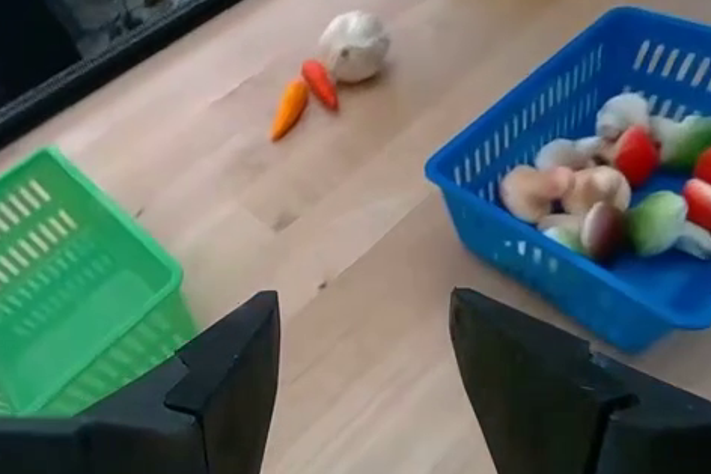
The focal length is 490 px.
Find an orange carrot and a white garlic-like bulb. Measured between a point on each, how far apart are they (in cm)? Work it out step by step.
Orange carrot: pixel (292, 103), depth ≈ 33.4 cm
White garlic-like bulb: pixel (353, 42), depth ≈ 32.2 cm
Offset across the image ≈ 5.5 cm
Depth offset = 33.4 − 32.2 = 1.2 cm
Straight-line distance = √(offset across the image² + depth offset²) = √(5.5² + 1.2²) = 5.6 cm
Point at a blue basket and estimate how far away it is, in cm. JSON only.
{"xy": [705, 69], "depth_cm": 23.1}
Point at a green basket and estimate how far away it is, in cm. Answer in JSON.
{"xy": [29, 310], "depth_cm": 28.4}
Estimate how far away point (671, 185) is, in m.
0.24
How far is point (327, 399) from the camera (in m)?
0.21
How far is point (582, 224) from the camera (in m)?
0.22
